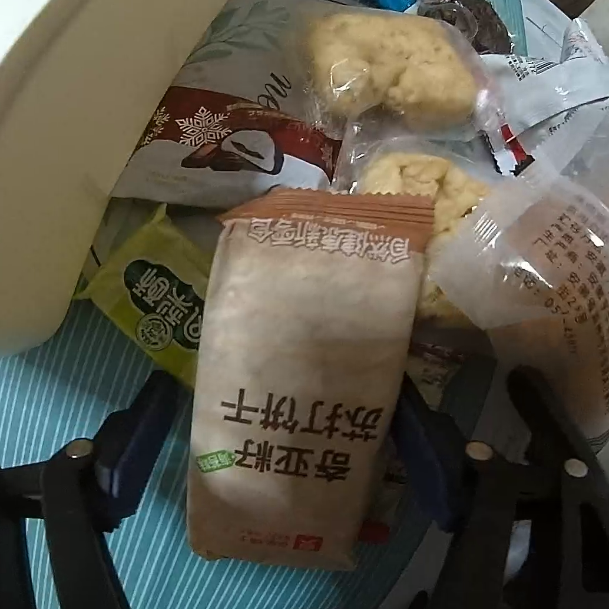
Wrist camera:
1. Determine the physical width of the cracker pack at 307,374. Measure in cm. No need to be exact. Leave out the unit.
5
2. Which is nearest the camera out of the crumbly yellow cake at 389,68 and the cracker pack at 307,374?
cracker pack
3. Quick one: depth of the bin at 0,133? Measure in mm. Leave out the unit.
53
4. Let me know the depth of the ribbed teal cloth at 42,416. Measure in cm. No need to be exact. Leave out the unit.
11
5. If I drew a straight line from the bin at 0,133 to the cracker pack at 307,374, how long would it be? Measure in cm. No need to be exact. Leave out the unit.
9
